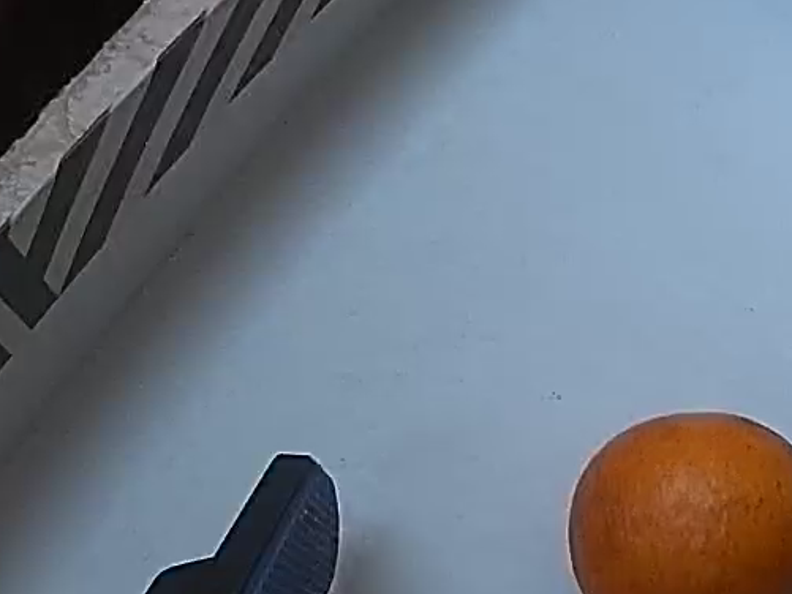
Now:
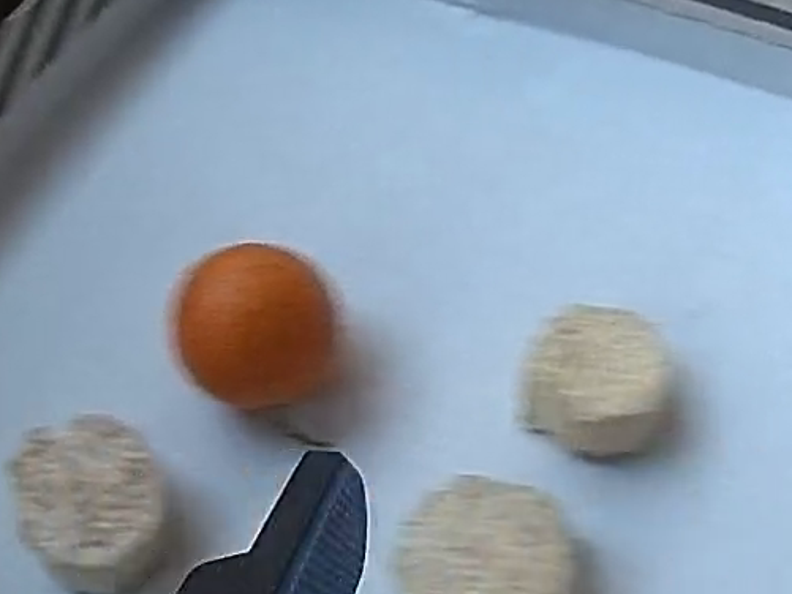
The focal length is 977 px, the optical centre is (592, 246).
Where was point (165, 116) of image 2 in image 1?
[513, 67]
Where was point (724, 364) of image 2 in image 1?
out of view
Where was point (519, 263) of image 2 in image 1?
out of view
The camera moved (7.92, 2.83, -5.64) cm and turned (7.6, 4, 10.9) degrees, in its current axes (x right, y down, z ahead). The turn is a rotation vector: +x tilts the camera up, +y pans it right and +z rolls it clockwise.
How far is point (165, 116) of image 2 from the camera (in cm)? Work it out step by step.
Same point in image 1: (513, 67)
Lens distortion: too large to triangulate
Depth by eye ≈ 23.1 cm
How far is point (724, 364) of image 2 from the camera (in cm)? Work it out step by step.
Same point in image 1: out of view, so can't triangulate
Depth by eye ≈ 19.8 cm
